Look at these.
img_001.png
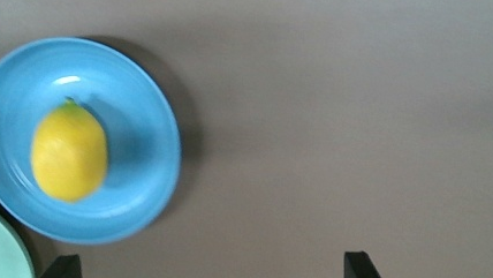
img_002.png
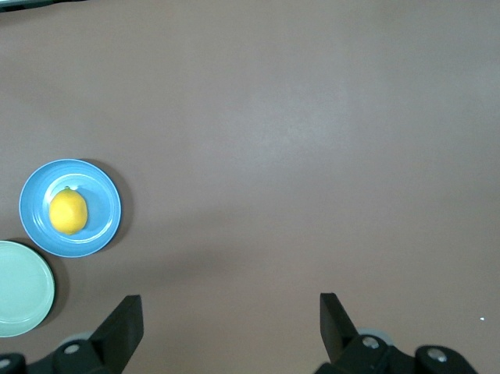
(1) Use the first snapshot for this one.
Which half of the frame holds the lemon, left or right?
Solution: Left.
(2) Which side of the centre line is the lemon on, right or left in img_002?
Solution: Left.
